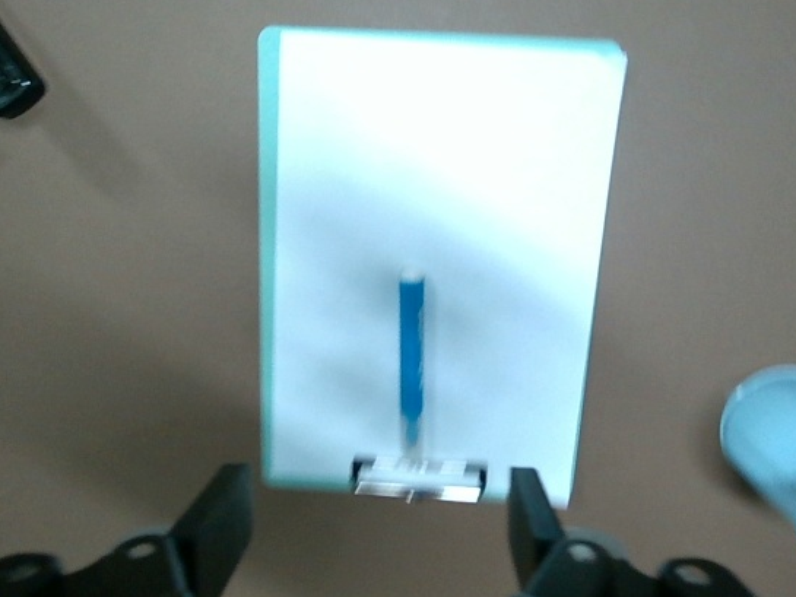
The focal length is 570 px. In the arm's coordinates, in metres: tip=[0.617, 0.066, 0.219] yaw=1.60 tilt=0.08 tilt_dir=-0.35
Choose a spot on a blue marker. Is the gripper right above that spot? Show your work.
Blue marker: pixel (412, 282)
Spot straight below the gripper: (411, 314)
Offset right in the image ~ 0.002 m
Offset up in the image ~ 0.021 m
Image right, in the arm's axes = (cos(yaw), sin(yaw)) = (cos(1.60), sin(1.60)) = (-0.029, 1.000)
Image up, in the arm's axes = (-sin(yaw), cos(yaw)) = (-1.000, -0.029)
Move = offset right * image right + offset up * image up = 0.002 * (-0.029, 1.000) + 0.021 * (-1.000, -0.029) = (-0.021, 0.001) m
New position = tip + move = (0.617, 0.066) + (-0.021, 0.001) = (0.596, 0.067) m
Length of the move = sqrt((-0.021)**2 + 0.001**2) = 0.021 m
Lined up (within 0.02 m)? 0.021 >= 0.02, so no
